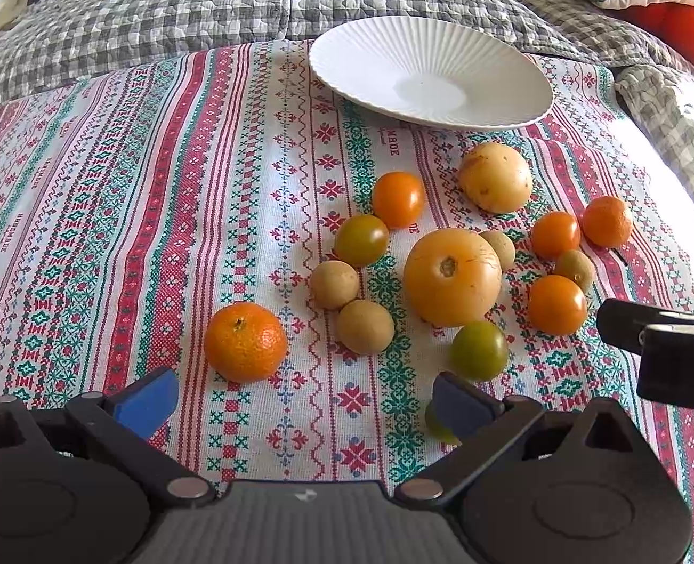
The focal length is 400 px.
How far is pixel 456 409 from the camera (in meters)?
0.118

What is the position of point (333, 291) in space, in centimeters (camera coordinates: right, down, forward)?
(-0.7, 0.5, 19.9)

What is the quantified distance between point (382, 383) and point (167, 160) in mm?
220

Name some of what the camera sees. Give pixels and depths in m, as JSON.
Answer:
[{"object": "pale yellow fruit", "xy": [495, 176], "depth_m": 0.234}, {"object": "patterned cloth", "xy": [158, 236], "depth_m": 0.235}, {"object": "empty white ribbed plate", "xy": [430, 71], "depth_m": 0.341}, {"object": "big yellow-orange fruit", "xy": [452, 276], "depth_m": 0.184}, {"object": "mandarin", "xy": [246, 341], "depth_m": 0.166}]

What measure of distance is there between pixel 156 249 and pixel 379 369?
0.491 ft

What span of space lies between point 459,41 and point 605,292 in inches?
11.19

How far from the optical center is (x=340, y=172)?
0.270 meters

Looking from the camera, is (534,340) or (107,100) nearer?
(534,340)

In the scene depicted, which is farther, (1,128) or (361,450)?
(1,128)

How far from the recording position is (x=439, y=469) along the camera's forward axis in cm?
6.8

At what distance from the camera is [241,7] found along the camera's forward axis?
1.175ft

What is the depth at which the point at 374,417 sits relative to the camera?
18.1cm

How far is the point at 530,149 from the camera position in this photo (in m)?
0.280

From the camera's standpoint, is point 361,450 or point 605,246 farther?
point 605,246

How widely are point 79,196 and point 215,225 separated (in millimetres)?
132

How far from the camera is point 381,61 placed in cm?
33.4

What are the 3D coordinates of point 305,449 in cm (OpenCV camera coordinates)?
(-1.7, 7.6, 16.8)

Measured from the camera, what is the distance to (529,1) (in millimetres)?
488
